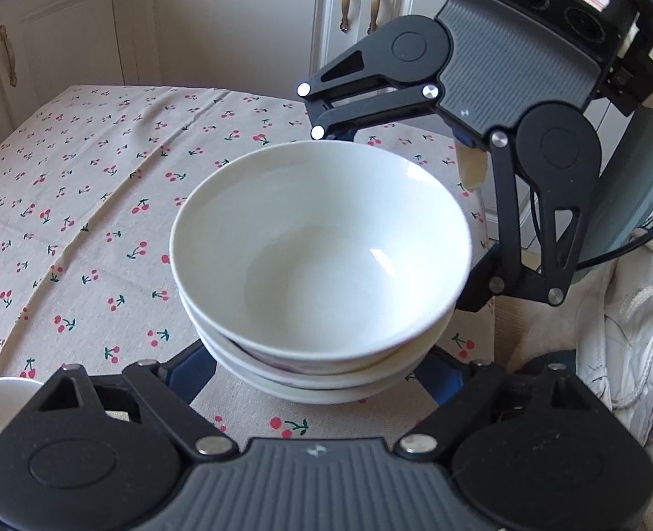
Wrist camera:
Which is closer: point column 187, row 485, point column 505, row 37? Point column 187, row 485
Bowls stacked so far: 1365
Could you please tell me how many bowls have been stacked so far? 1365 bowls
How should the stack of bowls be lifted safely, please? Gently, keeping it level and steady
Let me know the depth of point column 477, row 138. About 13.7 cm
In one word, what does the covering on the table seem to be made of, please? Fabric
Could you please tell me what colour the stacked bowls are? White
Does the camera see point column 270, row 407 from a shorter distance than point column 466, row 319? Yep
Is point column 255, row 106 further back in the scene than the cherry-print tablecloth seen at column 86, row 226? Yep
